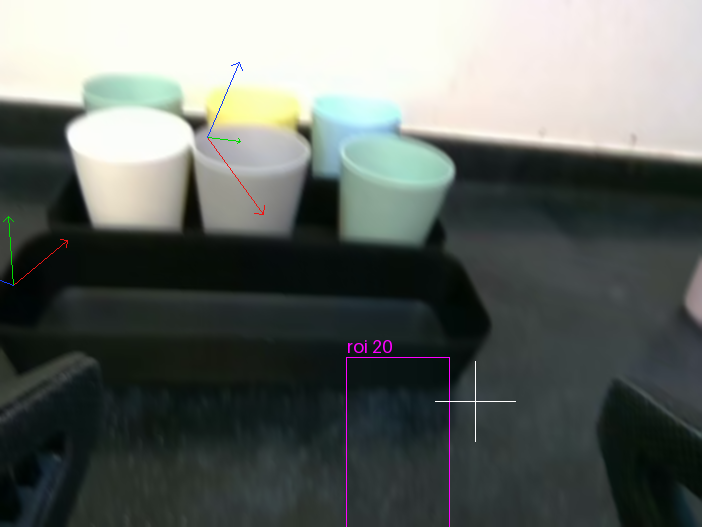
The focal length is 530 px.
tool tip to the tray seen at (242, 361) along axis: 14 cm
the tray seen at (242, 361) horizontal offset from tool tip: Left 5 cm
